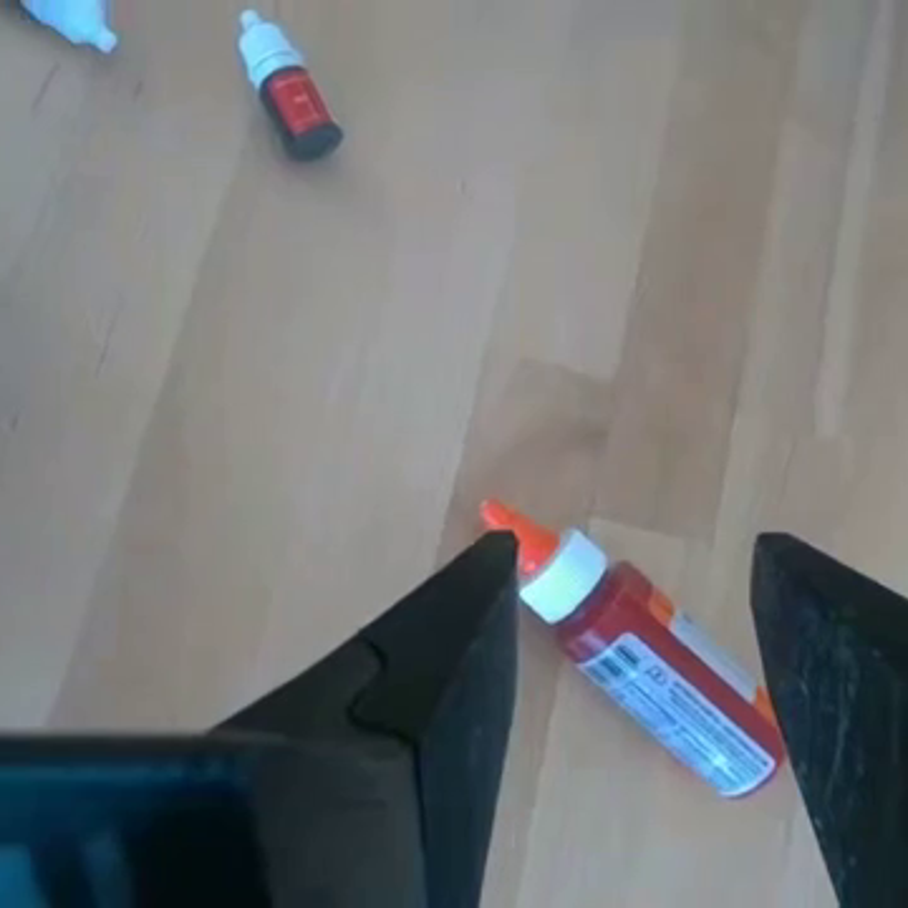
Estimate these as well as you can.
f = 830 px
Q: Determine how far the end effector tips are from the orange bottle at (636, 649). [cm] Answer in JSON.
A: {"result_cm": 14.1}
